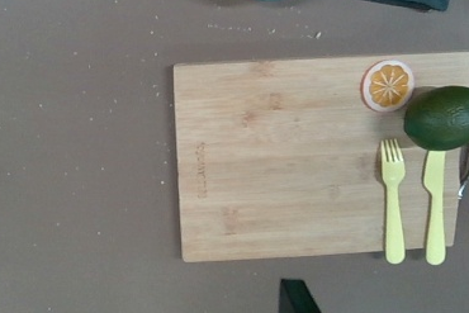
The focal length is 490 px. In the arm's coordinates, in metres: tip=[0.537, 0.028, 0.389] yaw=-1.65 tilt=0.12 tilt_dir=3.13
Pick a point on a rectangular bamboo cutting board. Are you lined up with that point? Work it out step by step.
Rectangular bamboo cutting board: pixel (279, 136)
Going straight down, the gripper lands at: (155, 85)
Error right in the image ≈ 0.137 m
Error up in the image ≈ -0.057 m
Image right, in the arm's axes = (cos(yaw), sin(yaw)) = (cos(-1.65), sin(-1.65)) = (-0.079, -0.997)
Image up, in the arm's axes = (-sin(yaw), cos(yaw)) = (0.997, -0.079)
Move = error right × image right + error up × image up = 0.137 × (-0.079, -0.997) + (-0.057) × (0.997, -0.079) = (-0.068, -0.132) m
Target = tip + move = (0.537, 0.028) + (-0.068, -0.132) = (0.469, -0.104) m
Length of the move = √((-0.068)² + (-0.132)²) = 0.148 m
Lined up (within 0.02 m)? 0.148 ≥ 0.02, so no
